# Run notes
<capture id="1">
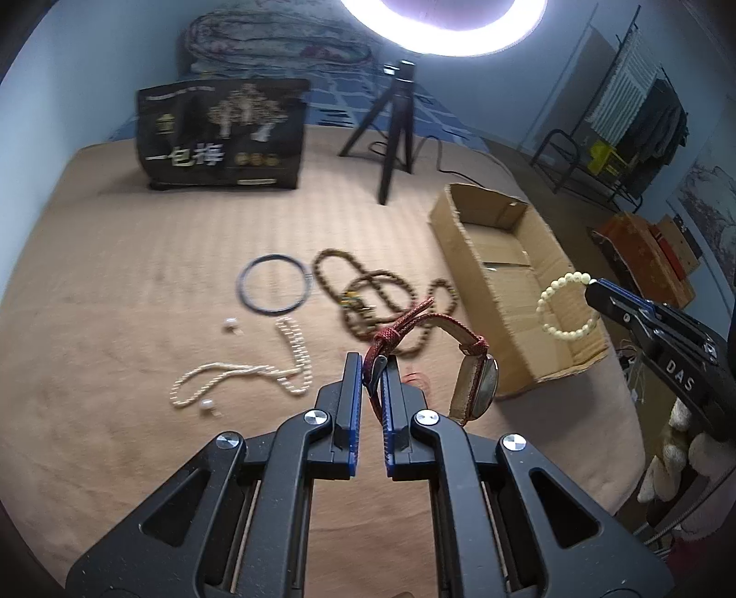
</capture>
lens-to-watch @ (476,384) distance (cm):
11.2
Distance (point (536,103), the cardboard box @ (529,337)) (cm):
208.0
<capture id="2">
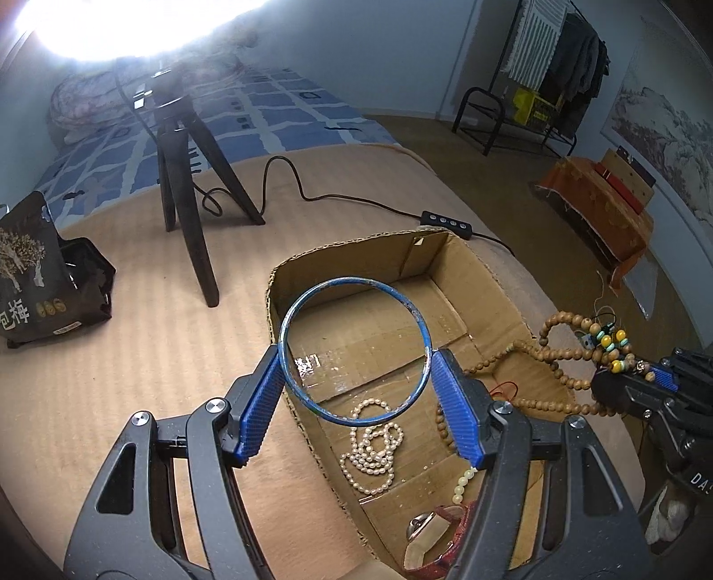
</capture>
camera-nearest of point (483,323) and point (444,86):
point (483,323)
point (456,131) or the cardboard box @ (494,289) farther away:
point (456,131)
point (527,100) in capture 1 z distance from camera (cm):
143.0
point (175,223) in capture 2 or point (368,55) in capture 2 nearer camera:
point (175,223) in capture 2
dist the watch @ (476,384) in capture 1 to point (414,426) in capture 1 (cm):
5.2
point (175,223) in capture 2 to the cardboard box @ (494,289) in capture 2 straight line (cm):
35.2
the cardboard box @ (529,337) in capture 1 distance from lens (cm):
30.0
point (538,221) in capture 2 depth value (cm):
108.0
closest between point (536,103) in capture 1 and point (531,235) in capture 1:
point (531,235) in capture 1
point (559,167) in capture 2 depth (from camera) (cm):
107.9
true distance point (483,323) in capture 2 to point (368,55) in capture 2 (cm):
162.8
